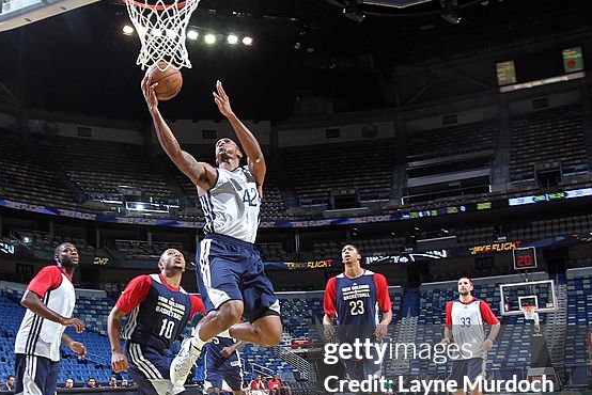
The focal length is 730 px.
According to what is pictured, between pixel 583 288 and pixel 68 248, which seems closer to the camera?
pixel 68 248

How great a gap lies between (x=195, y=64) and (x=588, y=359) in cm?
2269

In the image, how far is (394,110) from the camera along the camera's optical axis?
128 ft

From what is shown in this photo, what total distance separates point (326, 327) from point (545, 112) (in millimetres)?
31194

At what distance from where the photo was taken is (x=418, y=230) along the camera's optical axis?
3725 cm

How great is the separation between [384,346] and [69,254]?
4130 millimetres

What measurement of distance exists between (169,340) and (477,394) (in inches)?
226

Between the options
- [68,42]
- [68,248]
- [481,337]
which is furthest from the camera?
[68,42]

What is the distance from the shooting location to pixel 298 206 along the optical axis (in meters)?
36.1

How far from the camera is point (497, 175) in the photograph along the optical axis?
34822mm

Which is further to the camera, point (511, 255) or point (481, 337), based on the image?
point (511, 255)

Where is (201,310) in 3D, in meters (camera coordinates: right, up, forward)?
(-0.79, -0.95, 6.04)

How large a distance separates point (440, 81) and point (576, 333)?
23048mm

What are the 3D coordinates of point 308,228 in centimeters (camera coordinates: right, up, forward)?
(55, -156, 3614)

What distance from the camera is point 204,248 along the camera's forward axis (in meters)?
5.20

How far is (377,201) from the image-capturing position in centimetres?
3583

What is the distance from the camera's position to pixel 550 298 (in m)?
29.8

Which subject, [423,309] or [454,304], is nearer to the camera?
[454,304]

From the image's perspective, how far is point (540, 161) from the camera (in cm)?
3462

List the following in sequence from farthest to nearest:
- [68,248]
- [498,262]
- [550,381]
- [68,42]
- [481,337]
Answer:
[498,262] > [68,42] > [550,381] > [481,337] > [68,248]

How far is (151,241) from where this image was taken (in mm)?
34390

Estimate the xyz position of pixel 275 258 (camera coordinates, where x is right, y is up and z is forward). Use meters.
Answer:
(-1.05, -3.00, 35.58)

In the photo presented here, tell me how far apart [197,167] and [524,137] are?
33308mm
